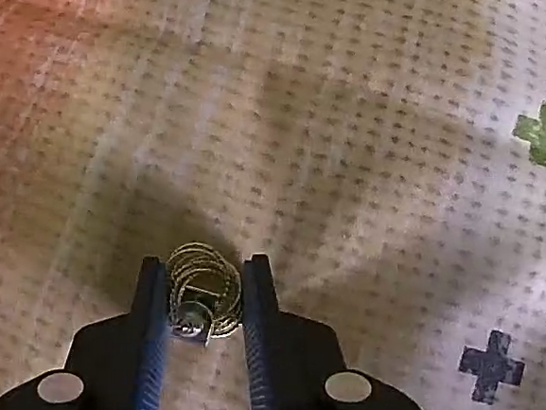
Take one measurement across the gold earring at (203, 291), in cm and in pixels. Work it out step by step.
Real size ≈ 2.2 cm
Opposite edges: (201, 242), (207, 344)
Apparent size = √((207 − 201)² + (344 − 242)²) = 102 px
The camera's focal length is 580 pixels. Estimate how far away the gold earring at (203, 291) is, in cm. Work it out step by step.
Depth = focal length × real size ÷ apparent size = 580 × 2.2 ÷ 102 = 12.5 cm
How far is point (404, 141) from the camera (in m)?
0.129
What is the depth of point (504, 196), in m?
0.122
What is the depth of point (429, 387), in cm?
10.9
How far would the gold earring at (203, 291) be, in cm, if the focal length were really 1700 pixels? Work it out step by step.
Depth = focal length × real size ÷ apparent size = 1700 × 2.2 ÷ 102 = 36.7 cm
